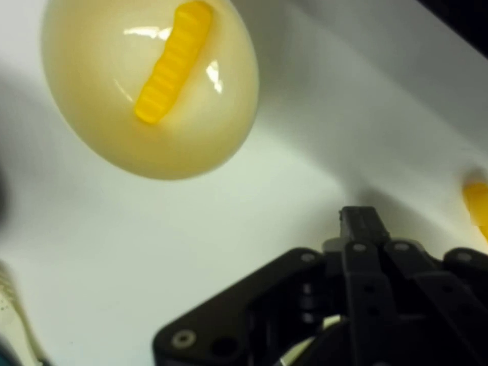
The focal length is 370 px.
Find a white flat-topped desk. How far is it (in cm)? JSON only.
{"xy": [190, 244], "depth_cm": 21.1}
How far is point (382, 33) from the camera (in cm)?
14.7
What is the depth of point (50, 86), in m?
0.14
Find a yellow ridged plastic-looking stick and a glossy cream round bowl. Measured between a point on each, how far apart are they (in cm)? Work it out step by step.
Yellow ridged plastic-looking stick: pixel (175, 61), depth ~ 14.9 cm
Glossy cream round bowl: pixel (205, 148), depth ~ 15.4 cm
Difference in the image plane ~ 3.6 cm
Depth difference = 15.4 - 14.9 = 0.5 cm
Total distance = sqrt(difference in the image plane**2 + depth difference**2) = sqrt(3.6**2 + 0.5**2) = 3.6 cm
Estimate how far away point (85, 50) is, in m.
0.15
